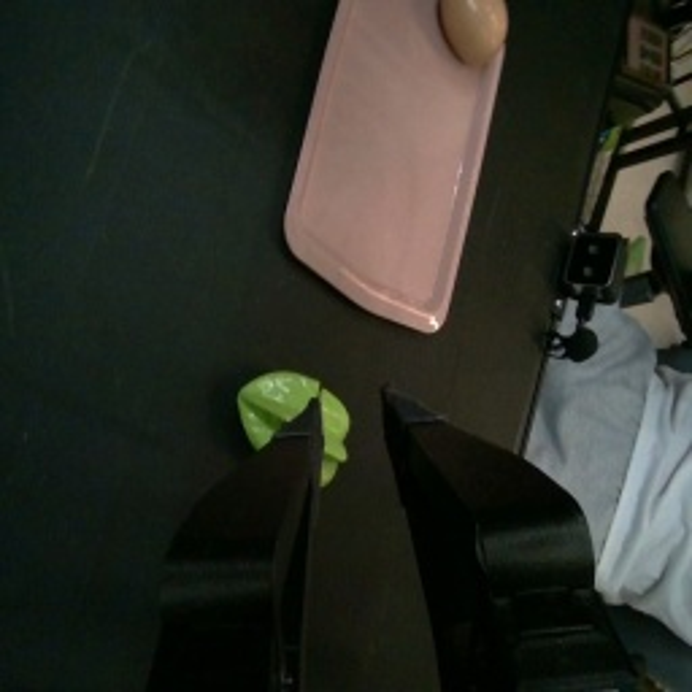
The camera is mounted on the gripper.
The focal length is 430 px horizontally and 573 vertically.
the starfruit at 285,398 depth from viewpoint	26.5 centimeters
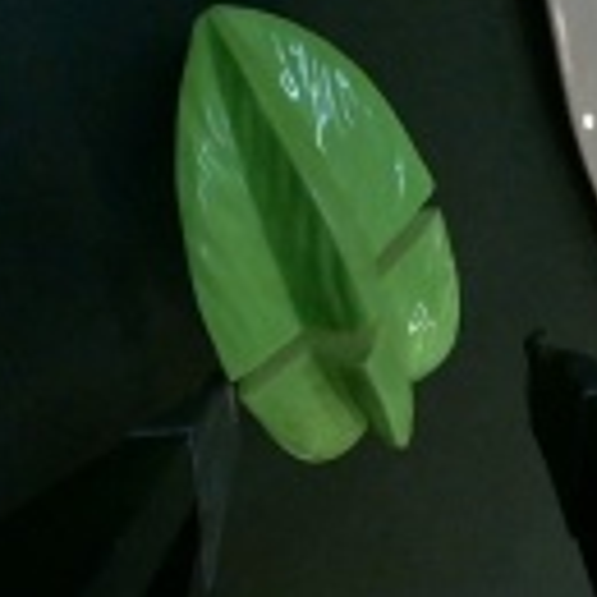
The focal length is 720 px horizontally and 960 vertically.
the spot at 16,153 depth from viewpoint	14.9 centimeters
